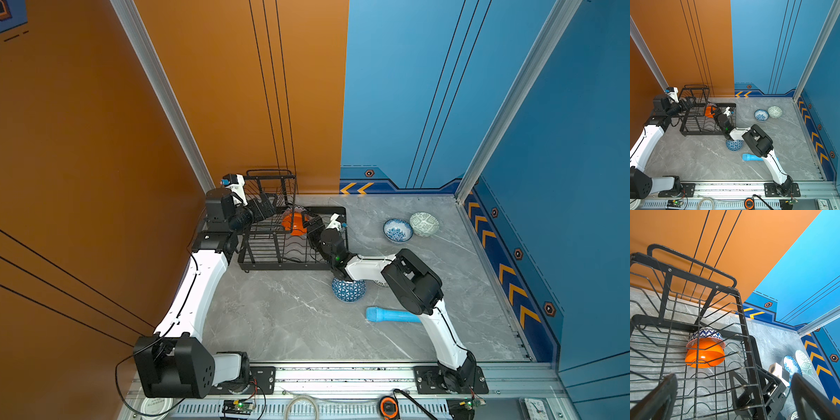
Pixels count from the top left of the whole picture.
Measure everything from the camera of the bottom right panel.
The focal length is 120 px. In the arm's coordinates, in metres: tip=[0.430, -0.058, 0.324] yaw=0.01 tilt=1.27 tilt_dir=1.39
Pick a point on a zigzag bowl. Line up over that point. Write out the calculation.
Zigzag bowl: pixel (706, 333)
Going straight down, the gripper lands at: (668, 414)
Error right in the picture ≈ 0.027 m
Error up in the picture ≈ 0.161 m
Picture right, in the arm's axes = (cos(yaw), sin(yaw)) = (cos(0.01), sin(0.01)) = (1.000, 0.010)
Picture up, in the arm's axes = (-sin(yaw), cos(yaw)) = (-0.010, 1.000)
Move = error right · picture right + error up · picture up = 0.027 · (1.000, 0.010) + 0.161 · (-0.010, 1.000) = (0.025, 0.161) m
New position = tip + move = (0.430, -0.058) + (0.025, 0.161) = (0.455, 0.103) m
Distance to move = √(0.025² + 0.161²) = 0.163 m
Lined up before the move (within 0.02 m)? 0.163 ≥ 0.02, so no
